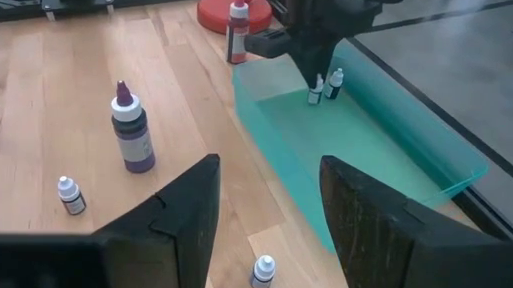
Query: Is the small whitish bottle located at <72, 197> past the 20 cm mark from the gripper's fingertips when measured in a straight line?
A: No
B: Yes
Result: B
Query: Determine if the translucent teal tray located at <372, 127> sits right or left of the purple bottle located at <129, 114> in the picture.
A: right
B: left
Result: A
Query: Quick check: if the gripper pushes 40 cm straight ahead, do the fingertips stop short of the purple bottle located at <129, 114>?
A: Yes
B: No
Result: B
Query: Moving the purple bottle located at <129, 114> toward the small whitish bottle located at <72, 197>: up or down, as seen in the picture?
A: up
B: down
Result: B
